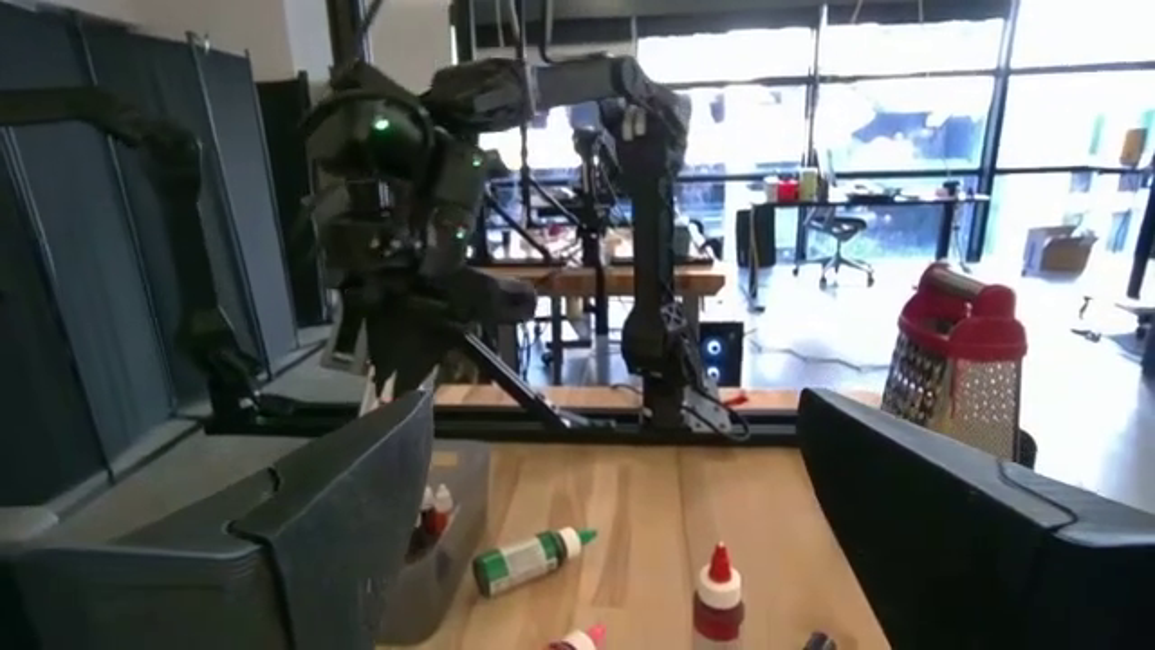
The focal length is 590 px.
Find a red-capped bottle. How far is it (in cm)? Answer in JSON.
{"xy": [719, 611], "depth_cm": 38.0}
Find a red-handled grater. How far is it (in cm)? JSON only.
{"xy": [951, 390], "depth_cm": 54.4}
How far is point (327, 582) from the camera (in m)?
0.07
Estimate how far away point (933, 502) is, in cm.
7.4
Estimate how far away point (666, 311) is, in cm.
70.9
